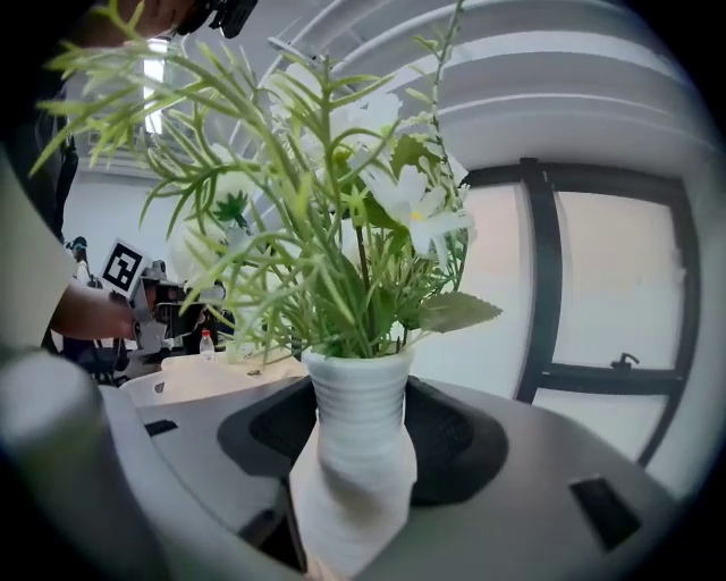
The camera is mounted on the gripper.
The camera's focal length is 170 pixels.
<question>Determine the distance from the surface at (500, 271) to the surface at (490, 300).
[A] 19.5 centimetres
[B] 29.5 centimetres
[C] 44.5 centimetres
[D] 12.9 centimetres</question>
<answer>[D] 12.9 centimetres</answer>
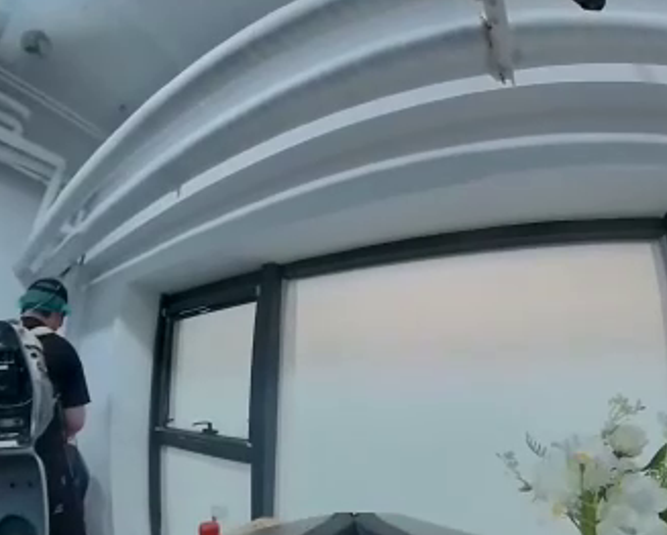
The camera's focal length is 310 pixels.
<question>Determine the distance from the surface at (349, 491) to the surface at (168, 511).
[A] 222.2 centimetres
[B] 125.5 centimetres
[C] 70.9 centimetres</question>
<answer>[B] 125.5 centimetres</answer>
